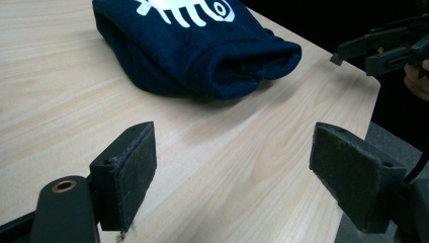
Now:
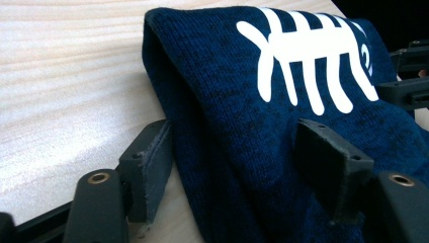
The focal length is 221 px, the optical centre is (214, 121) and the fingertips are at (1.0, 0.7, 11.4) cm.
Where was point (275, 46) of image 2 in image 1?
[153, 3]
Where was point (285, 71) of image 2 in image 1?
[161, 13]
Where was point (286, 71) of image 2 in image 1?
[162, 13]
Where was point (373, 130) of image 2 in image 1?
[218, 28]
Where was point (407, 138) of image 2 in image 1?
[235, 29]
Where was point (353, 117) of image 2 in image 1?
[207, 27]
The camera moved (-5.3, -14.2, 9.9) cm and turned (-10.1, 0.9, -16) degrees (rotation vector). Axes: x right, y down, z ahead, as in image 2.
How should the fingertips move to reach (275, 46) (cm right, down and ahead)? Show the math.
Same point in image 1: (153, 3)
Lens distortion: small
Corrected for the turn = (153, 3) rotated by (10.1, -0.9, 16) degrees = (187, -68)
Shift in y = -68 − 46 = -114 px
Pixels from centre = -68 − 121 = -189 px
Depth = (focal length × move down − pixels from centre × move ahead) ÷ shift = (221 × (-14.2) − (-189) × 9.9) ÷ (-114) = (-3138.2 − (-1871.1)) ÷ (-114) = -1267.1 ÷ (-114) = 11.1 cm
Right of the camera = (x − centre x) × depth ÷ focal length = (275 − 214) × 11.1 ÷ 221 = 3.1 cm
Down from the camera = (y − centre y) × depth ÷ focal length = (46 − 121) × 11.1 ÷ 221 = -3.8 cm
Offset = (right, down, depth) − fingertips = (3.1, -3.8, 11.1) − (1.0, 0.7, 11.4) = (2.1, -4.5, -0.3) cm
Would the fingertips close on that exact spot? no
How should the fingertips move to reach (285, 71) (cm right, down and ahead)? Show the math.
Same point in image 1: (161, 13)
Lens distortion: small
Corrected for the turn = (161, 13) rotated by (10.1, -0.9, 16) degrees = (192, -53)
Shift in y = -53 − 71 = -124 px
Pixels from centre = -53 − 121 = -174 px
Depth = (focal length × move down − pixels from centre × move ahead) ÷ shift = (221 × (-14.2) − (-174) × 9.9) ÷ (-124) = (-3138.2 − (-1722.6)) ÷ (-124) = -1415.6 ÷ (-124) = 11.4 cm
Right of the camera = (x − centre x) × depth ÷ focal length = (285 − 214) × 11.4 ÷ 221 = 3.7 cm
Down from the camera = (y − centre y) × depth ÷ focal length = (71 − 121) × 11.4 ÷ 221 = -2.6 cm
Offset = (right, down, depth) − fingertips = (3.7, -2.6, 11.4) − (1.0, 0.7, 11.4) = (2.7, -3.3, 0.0) cm
Would the fingertips close on that exact spot? no
